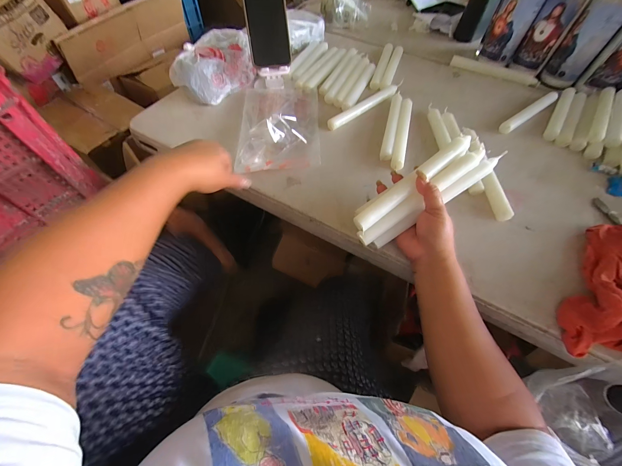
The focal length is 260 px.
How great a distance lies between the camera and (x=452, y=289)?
32.1 centimetres

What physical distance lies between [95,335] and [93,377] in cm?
10.9

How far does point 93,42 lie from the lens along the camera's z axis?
1.242 meters

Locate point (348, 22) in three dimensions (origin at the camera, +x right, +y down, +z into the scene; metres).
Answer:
(0.116, -0.641, 0.797)

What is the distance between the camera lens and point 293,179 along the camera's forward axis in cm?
45.6

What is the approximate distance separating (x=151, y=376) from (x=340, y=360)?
0.900 feet

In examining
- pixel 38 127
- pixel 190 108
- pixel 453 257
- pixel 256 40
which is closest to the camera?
pixel 453 257

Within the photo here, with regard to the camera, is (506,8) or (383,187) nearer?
(383,187)

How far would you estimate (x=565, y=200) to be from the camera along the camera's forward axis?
43.6 cm

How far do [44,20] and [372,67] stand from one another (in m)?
1.437

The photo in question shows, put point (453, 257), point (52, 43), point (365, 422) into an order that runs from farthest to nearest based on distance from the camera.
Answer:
point (52, 43) → point (453, 257) → point (365, 422)

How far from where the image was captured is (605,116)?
0.519 metres

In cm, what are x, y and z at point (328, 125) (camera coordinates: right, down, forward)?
(3.6, -21.8, 53.1)

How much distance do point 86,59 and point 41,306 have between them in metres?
1.624

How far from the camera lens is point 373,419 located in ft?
0.668

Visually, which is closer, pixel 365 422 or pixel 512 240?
pixel 365 422

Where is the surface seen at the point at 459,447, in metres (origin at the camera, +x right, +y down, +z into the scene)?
(0.106, 0.154, 0.187)

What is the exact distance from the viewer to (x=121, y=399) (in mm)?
296

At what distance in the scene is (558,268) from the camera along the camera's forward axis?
0.371 m

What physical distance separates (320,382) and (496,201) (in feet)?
1.257

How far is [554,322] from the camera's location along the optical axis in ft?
1.089

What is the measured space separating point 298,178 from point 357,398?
33.3cm

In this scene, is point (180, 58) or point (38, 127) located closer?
point (38, 127)
